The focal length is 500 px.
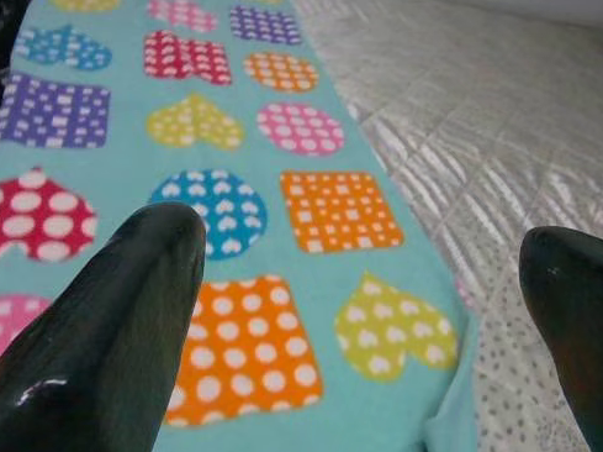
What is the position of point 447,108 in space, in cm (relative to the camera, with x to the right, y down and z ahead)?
(26.7, -21.6, 89.6)

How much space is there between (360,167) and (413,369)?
31.3 centimetres

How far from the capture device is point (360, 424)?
416 mm

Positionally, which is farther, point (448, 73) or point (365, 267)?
point (448, 73)

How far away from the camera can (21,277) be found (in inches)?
17.89

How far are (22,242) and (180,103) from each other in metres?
0.30

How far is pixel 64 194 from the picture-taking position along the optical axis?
1.754ft

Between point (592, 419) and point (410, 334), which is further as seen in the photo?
point (410, 334)

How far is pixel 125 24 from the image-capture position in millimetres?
820

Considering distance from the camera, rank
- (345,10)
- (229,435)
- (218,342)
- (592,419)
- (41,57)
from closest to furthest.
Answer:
(592,419) → (229,435) → (218,342) → (41,57) → (345,10)

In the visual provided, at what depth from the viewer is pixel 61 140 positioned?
59.3 cm

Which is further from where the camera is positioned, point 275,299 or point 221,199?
point 221,199

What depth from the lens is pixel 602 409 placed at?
74 millimetres

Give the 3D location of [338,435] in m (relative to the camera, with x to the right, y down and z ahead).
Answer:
(0.030, 0.167, 0.406)

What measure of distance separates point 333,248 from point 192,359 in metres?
0.20

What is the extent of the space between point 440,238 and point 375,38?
0.60m

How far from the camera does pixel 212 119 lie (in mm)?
692

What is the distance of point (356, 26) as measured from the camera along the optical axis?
1.08 m

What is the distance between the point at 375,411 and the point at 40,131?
483 mm

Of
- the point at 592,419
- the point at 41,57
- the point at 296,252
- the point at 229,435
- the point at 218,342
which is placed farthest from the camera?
the point at 41,57

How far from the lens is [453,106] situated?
2.957 ft

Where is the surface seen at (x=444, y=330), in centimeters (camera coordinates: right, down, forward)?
(14.7, 10.7, 50.9)

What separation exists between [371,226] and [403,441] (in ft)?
0.86
